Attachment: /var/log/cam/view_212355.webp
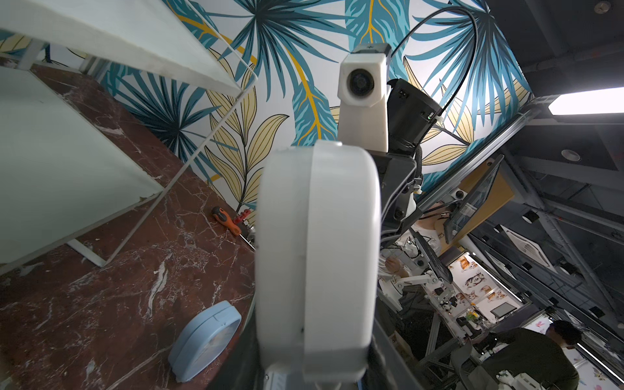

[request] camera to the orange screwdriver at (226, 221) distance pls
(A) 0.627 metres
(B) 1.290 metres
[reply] A
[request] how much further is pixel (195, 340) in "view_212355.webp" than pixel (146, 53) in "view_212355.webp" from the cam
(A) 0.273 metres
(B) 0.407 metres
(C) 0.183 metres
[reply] C
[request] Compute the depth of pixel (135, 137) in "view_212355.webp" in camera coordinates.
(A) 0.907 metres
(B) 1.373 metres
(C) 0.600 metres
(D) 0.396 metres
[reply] C
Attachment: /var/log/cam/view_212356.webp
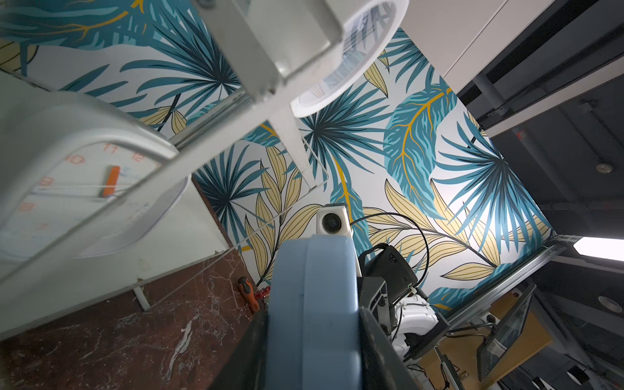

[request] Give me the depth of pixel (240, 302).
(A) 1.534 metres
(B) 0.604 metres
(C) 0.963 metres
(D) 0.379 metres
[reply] B
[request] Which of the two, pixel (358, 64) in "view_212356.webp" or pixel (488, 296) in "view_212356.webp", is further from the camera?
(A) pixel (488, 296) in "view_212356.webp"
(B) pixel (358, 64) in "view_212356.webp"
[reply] A
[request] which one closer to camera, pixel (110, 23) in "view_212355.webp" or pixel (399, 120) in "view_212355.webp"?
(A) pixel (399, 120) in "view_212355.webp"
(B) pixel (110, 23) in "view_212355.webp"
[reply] B
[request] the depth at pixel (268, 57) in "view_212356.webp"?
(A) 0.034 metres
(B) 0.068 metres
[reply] B
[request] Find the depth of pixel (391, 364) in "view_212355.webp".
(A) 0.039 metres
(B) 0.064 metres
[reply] B
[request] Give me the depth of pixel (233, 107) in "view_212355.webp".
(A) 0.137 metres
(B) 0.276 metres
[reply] B
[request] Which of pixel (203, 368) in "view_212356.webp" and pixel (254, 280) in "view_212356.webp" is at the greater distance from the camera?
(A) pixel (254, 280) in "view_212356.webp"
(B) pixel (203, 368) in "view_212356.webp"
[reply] A
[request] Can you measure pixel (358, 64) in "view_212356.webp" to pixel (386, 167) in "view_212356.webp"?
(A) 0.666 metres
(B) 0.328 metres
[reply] A
